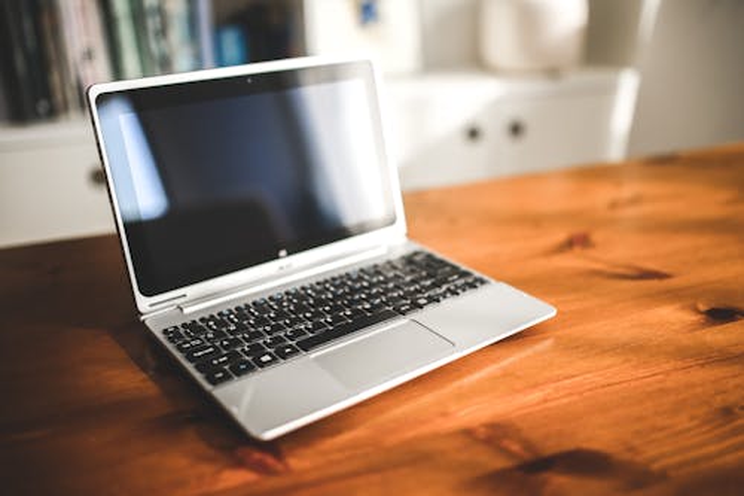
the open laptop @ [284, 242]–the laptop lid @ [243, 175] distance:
0.066 m.
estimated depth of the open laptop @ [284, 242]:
0.827 m.
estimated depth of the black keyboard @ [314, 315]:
0.752 m.
